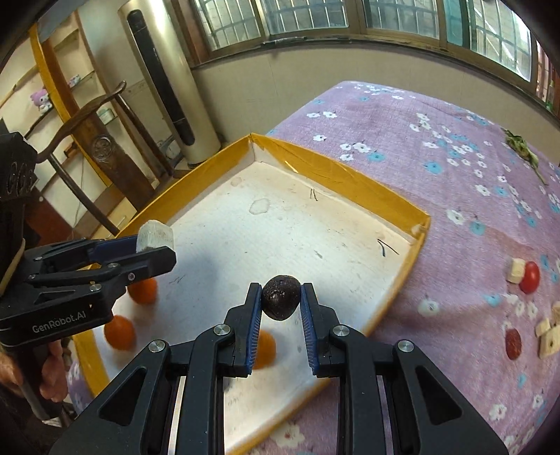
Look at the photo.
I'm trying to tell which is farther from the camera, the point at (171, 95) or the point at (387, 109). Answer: point at (171, 95)
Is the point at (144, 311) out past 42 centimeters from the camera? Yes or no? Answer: no
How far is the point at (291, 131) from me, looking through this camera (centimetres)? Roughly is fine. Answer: 33
